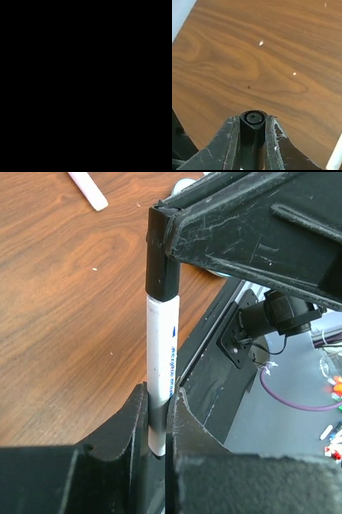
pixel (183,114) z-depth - 558 millimeters
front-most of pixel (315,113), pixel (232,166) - Pixel (232,166)
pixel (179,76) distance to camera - 603 millimeters
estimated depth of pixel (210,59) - 564 millimeters
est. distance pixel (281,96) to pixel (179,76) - 237 millimeters
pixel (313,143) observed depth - 391 millimeters
